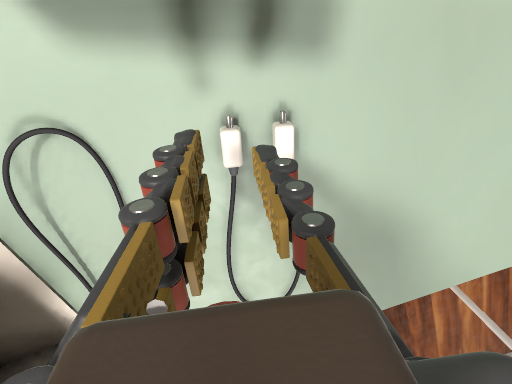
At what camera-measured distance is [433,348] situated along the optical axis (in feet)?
5.672

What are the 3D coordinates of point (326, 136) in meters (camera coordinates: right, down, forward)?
(0.056, -0.044, 0.259)

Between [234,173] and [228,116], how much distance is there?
1.76 inches

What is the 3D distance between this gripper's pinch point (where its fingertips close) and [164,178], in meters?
0.052

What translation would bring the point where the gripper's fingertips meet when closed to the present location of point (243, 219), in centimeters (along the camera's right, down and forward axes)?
(0.2, 3.1, 11.8)

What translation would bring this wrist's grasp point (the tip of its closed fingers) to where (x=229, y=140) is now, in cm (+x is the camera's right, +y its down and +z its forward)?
(-0.6, -3.1, 6.8)

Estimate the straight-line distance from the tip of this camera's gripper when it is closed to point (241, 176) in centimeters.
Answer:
9.9

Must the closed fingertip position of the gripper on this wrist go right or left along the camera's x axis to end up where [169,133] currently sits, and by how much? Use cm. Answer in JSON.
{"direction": "left", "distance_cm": 5.2}

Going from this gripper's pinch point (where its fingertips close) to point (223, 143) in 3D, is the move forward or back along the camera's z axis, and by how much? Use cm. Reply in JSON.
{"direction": "forward", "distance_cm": 6.9}

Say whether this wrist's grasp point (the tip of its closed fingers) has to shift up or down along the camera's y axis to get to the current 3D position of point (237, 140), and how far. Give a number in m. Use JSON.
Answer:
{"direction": "up", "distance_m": 0.031}

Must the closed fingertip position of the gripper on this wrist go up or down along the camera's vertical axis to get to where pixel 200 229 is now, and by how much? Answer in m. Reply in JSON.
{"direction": "down", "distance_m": 0.023}

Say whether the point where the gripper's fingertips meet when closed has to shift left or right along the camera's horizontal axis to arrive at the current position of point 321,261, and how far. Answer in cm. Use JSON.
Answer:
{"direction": "right", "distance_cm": 3.2}

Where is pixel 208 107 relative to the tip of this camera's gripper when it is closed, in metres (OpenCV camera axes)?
(-0.022, -0.055, 0.070)

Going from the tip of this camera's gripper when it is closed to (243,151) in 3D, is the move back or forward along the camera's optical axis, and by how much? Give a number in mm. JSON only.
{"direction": "forward", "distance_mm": 89}

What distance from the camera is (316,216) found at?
0.367 ft

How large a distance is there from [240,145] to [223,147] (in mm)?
13

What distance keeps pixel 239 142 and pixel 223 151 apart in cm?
1.4

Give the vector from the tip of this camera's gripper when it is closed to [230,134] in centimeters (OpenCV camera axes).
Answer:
(-0.5, -3.5, 6.6)

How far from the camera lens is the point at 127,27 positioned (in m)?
0.210

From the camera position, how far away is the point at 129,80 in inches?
8.84
